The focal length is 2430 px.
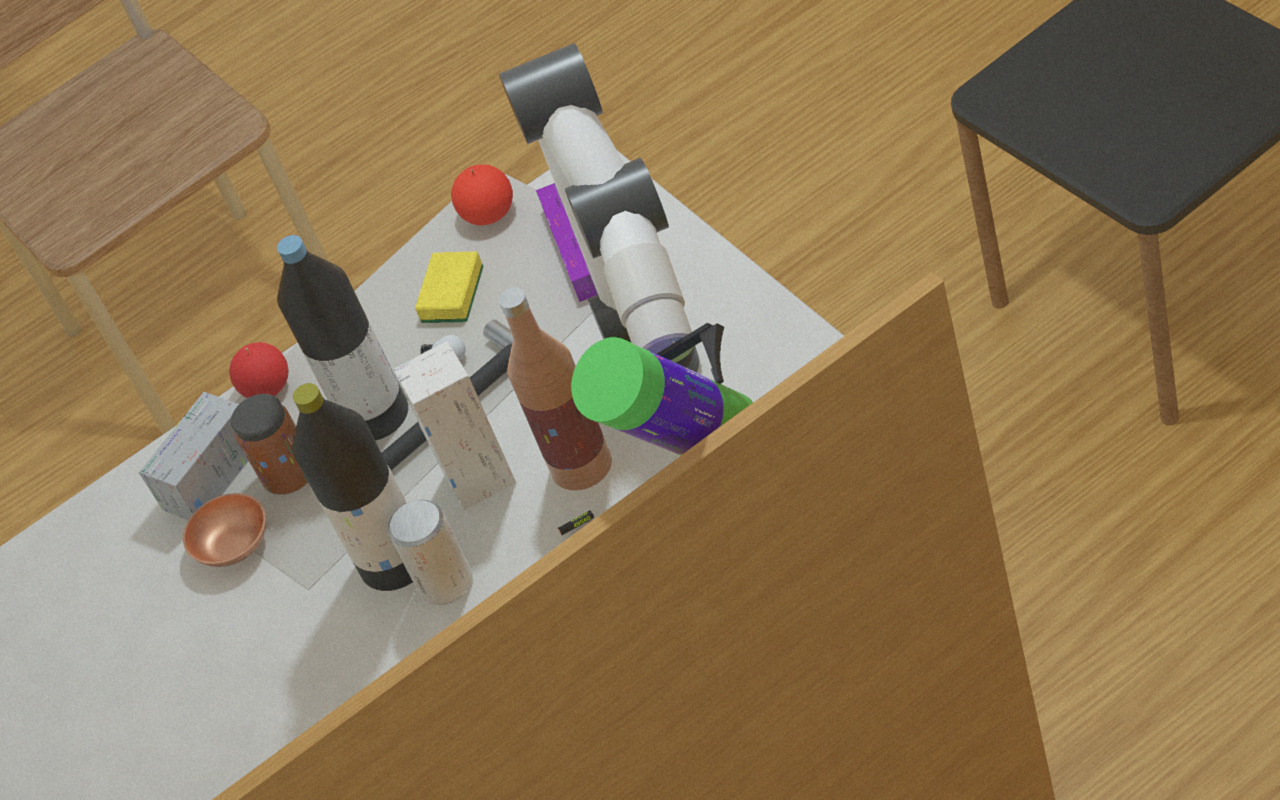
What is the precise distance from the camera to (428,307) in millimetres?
3084

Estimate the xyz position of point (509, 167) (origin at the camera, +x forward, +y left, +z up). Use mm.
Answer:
(4507, 242, 432)

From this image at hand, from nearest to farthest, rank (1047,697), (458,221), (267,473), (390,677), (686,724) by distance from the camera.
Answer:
(390,677) → (686,724) → (267,473) → (458,221) → (1047,697)

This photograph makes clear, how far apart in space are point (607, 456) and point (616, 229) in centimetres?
32.5

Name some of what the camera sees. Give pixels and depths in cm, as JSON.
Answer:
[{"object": "bottle", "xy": [651, 396], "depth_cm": 246.0}, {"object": "box", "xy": [455, 425], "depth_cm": 279.5}]

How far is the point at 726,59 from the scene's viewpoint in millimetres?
4555

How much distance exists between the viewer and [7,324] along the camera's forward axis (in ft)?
14.96

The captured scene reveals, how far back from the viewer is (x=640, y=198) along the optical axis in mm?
2673

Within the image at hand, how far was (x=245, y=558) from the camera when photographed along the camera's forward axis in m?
2.91

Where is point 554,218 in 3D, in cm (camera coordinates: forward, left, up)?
(311.8, 11.0, 23.3)

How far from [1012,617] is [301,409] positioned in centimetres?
97.1

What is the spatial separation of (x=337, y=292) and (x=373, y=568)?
1.064 feet

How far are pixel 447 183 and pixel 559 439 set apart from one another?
1.80 metres

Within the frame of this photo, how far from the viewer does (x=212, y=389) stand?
431.8 cm

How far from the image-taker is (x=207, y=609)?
2.89m

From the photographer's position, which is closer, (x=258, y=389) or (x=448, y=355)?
(x=448, y=355)

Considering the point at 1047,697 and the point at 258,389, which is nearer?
the point at 258,389

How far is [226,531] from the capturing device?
9.693 ft
